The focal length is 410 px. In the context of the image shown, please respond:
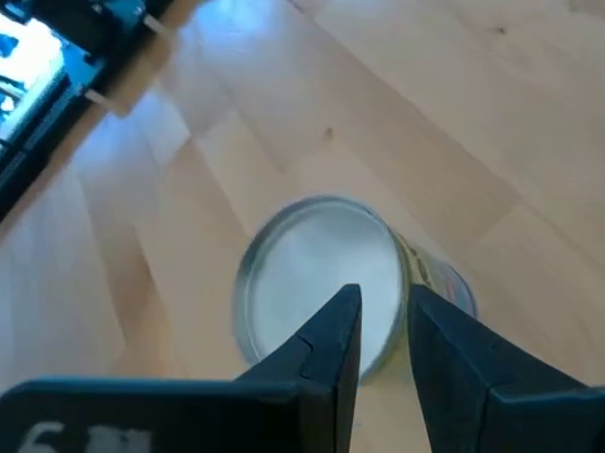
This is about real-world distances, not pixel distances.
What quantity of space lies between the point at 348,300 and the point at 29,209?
1.762ft

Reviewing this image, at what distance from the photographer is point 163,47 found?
448 millimetres

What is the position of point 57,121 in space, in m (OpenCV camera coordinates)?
(-0.284, -0.123, 0.506)

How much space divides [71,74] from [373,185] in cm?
42.2

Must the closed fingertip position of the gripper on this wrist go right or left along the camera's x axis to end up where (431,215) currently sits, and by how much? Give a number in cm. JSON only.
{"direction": "right", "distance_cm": 5.0}

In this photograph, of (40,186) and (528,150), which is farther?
(40,186)

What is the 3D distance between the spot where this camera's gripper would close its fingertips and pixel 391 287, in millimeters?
16

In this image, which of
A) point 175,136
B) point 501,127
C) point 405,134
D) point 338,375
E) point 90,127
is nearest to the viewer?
point 338,375

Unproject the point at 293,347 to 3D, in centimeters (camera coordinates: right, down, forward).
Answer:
(-0.1, 2.1, 6.9)

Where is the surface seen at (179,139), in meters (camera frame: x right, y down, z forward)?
(-0.109, -0.079, 0.381)

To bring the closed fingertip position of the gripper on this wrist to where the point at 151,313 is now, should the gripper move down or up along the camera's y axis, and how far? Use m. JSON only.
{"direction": "down", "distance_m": 0.049}

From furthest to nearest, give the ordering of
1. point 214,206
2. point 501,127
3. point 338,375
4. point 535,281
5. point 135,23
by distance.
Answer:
point 135,23 → point 214,206 → point 501,127 → point 535,281 → point 338,375

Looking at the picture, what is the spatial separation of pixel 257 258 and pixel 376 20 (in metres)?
0.216

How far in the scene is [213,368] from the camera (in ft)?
0.917

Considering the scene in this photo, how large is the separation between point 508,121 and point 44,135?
0.513 metres

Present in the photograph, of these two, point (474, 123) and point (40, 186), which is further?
point (40, 186)

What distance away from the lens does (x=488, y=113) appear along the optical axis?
0.713ft

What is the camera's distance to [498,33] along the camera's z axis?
22.8 centimetres

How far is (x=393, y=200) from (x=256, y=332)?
125 mm

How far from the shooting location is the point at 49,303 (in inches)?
16.77

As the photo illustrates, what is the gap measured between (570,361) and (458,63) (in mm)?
175

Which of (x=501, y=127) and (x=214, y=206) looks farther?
(x=214, y=206)

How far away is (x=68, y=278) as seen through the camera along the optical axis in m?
0.420

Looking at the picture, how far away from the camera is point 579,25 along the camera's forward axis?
20.2 centimetres

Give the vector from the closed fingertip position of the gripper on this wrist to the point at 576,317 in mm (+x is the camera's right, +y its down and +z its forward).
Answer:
(99, 20, 59)

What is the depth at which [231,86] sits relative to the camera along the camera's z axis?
1.180 feet

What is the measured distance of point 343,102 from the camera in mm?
281
